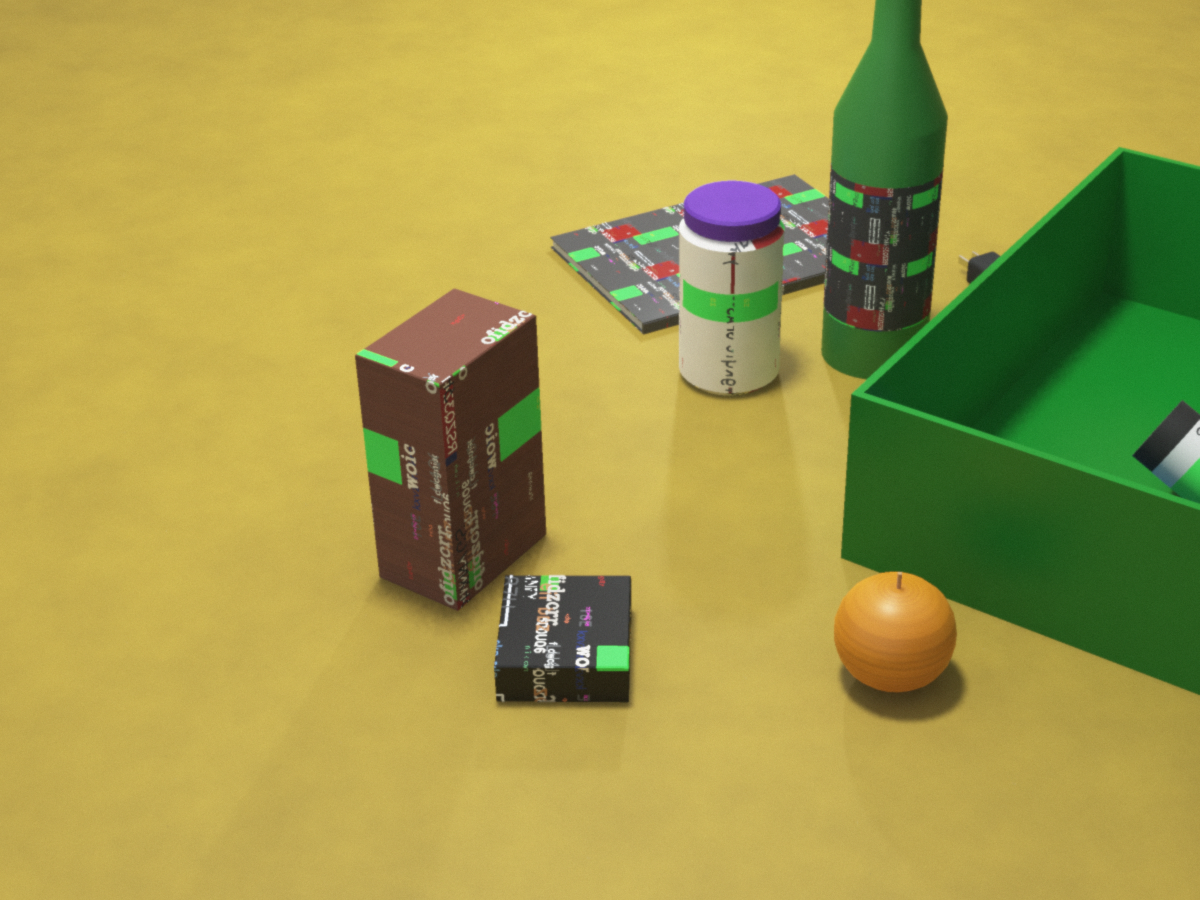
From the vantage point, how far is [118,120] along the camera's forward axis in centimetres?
172.7

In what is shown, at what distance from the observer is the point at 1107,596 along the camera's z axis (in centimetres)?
104.9

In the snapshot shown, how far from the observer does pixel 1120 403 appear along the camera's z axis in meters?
1.288

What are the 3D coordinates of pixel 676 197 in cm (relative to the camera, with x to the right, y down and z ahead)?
(6.4, -21.2, 157.1)

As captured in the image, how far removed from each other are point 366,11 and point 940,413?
97.0cm

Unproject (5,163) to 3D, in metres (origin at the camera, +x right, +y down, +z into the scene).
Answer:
(-0.526, -0.254, 1.655)

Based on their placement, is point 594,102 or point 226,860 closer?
point 226,860

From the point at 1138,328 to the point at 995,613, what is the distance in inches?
14.30

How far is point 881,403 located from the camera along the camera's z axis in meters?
1.079

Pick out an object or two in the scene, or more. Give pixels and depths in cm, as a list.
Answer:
- box [564,639]: 105.5 cm

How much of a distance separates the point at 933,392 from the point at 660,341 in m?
0.258

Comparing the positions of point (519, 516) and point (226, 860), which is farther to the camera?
point (519, 516)

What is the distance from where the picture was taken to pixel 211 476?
1.244 meters

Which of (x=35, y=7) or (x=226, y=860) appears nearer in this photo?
(x=226, y=860)

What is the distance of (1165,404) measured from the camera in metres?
1.286

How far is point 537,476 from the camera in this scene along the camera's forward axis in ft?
3.772

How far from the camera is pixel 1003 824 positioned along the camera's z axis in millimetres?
966

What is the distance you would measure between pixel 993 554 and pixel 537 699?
27.7 cm
